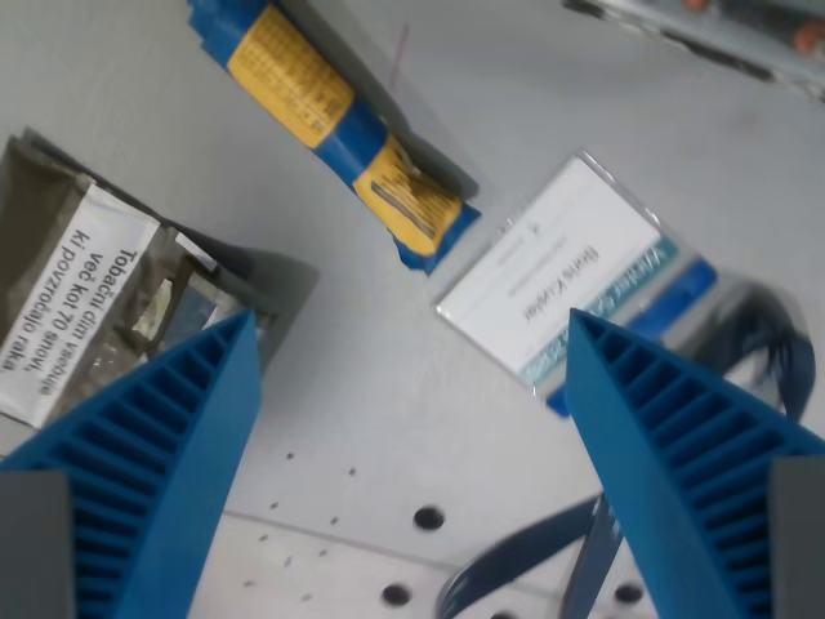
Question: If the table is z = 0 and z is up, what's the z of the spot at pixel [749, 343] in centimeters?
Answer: 2.5

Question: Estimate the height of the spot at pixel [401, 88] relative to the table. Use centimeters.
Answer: 0.0

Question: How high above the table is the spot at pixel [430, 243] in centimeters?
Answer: 3.0

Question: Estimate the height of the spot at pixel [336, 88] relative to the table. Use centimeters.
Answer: 2.8

